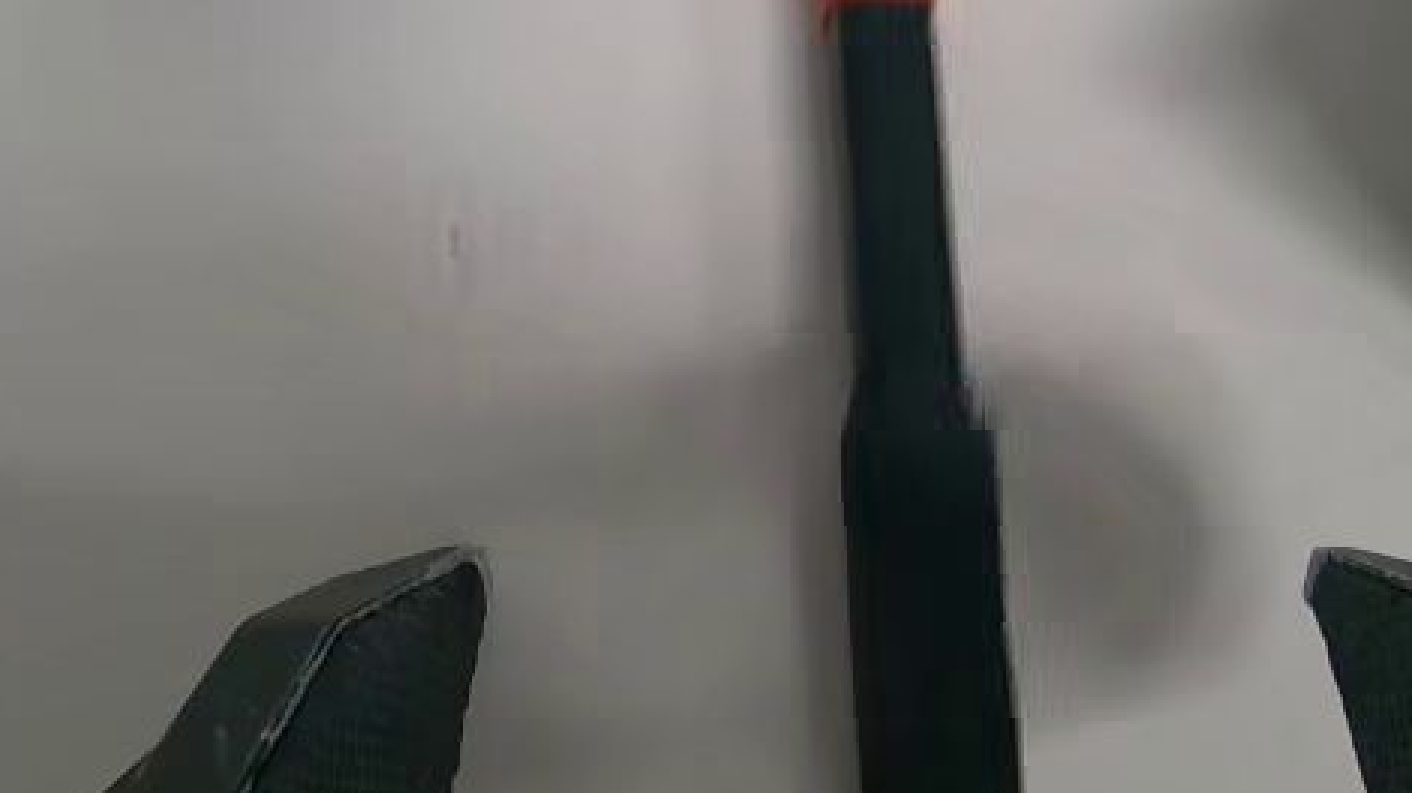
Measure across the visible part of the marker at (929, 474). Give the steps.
Real size ≈ 1.4 cm
Edges: (843, 481), (996, 470)
Apparent size = √((996 − 843)² + (481 − 470)²) = 153 px
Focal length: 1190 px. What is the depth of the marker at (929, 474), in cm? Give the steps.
Distance = focal length × real size ÷ apparent size = 1190 × 1.4 ÷ 153 = 10.9 cm
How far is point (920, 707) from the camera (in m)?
0.10
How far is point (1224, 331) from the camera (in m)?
0.11
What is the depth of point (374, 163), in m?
0.10
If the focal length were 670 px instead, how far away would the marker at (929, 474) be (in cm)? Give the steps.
Distance = focal length × real size ÷ apparent size = 670 × 1.4 ÷ 153 = 6.1 cm
